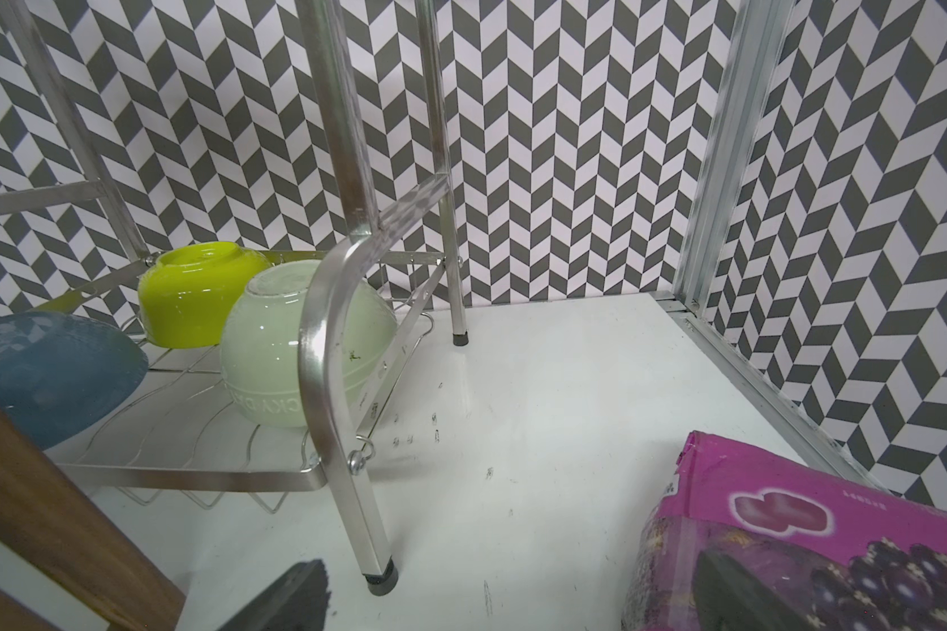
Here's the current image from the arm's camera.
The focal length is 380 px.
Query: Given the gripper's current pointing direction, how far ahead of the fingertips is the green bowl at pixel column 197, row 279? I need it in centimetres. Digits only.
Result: 21.6
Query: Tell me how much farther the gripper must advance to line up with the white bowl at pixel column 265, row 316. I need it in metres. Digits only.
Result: 0.131
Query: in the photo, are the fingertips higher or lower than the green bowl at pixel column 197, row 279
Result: lower
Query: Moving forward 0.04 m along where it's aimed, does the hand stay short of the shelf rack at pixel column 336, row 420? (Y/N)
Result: Y
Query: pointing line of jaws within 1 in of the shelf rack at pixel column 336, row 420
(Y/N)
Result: N
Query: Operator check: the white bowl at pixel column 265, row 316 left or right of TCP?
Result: left
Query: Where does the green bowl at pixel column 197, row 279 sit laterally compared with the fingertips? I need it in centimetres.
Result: left by 21.8
